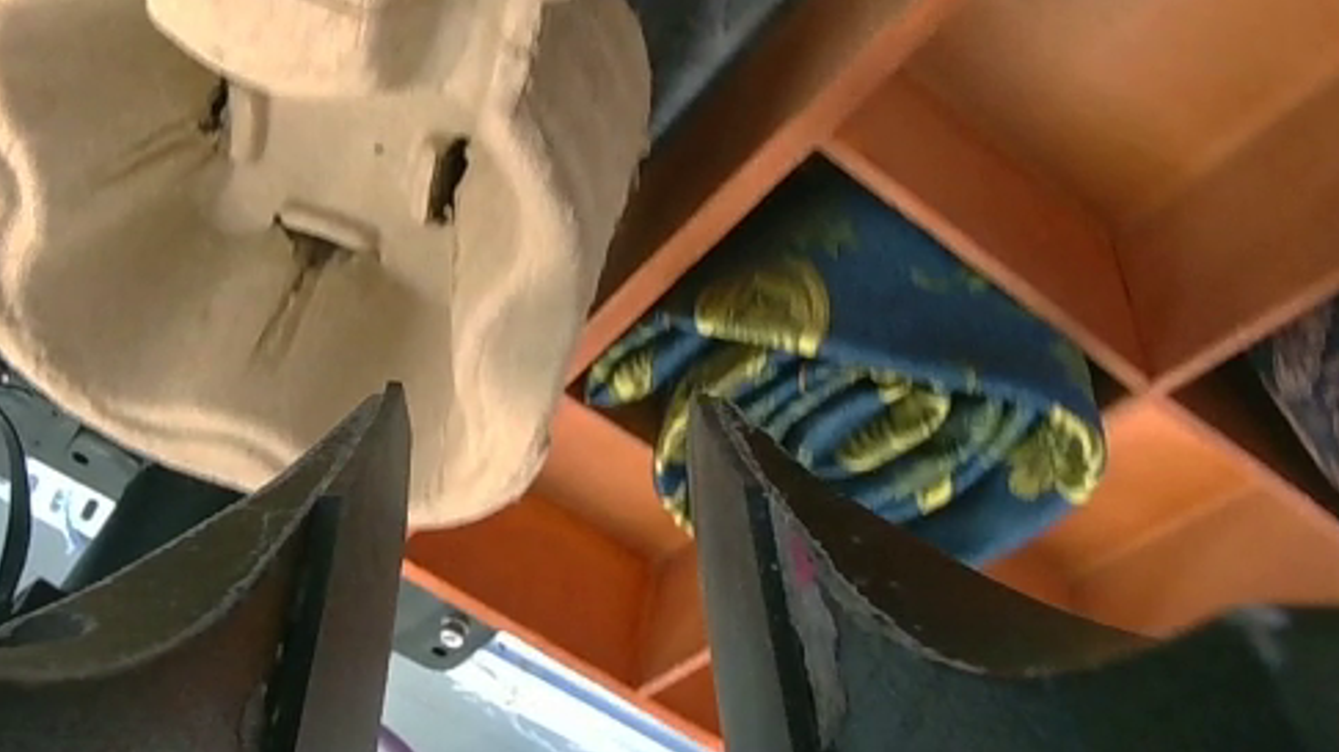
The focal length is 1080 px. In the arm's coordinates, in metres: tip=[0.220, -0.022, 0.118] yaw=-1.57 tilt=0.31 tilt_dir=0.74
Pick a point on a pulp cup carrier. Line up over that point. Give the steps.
Pulp cup carrier: pixel (276, 139)
Going straight down, the gripper lands at: (567, 353)
Gap right in the image ≈ -0.064 m
Gap up in the image ≈ 0.005 m
Image right, in the arm's axes = (cos(yaw), sin(yaw)) = (cos(-1.57), sin(-1.57)) = (0.001, -1.000)
Image up, in the arm's axes = (-sin(yaw), cos(yaw)) = (1.000, 0.001)
Move = gap right · image right + gap up · image up = -0.064 · (0.001, -1.000) + 0.005 · (1.000, 0.001) = (0.005, 0.064) m
Goal = tip + move = (0.220, -0.022) + (0.005, 0.064) = (0.225, 0.042) m
Distance to move = √(0.005² + 0.064²) = 0.064 m
Lined up already (within 0.02 m)? 0.064 ≥ 0.02, so no
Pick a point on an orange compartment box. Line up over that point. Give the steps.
Orange compartment box: pixel (1062, 108)
Going straight down, the gripper lands at: (567, 353)
Gap right in the image ≈ 0.084 m
Gap up in the image ≈ 0.003 m
Image right, in the arm's axes = (cos(yaw), sin(yaw)) = (cos(-1.57), sin(-1.57)) = (0.001, -1.000)
Image up, in the arm's axes = (-sin(yaw), cos(yaw)) = (1.000, 0.001)
Move = gap right · image right + gap up · image up = 0.084 · (0.001, -1.000) + 0.003 · (1.000, 0.001) = (0.003, -0.084) m
Goal = tip + move = (0.220, -0.022) + (0.003, -0.084) = (0.223, -0.106) m
Distance to move = √(0.003² + (-0.084)²) = 0.084 m
Lined up already (within 0.02 m)? 0.084 ≥ 0.02, so no
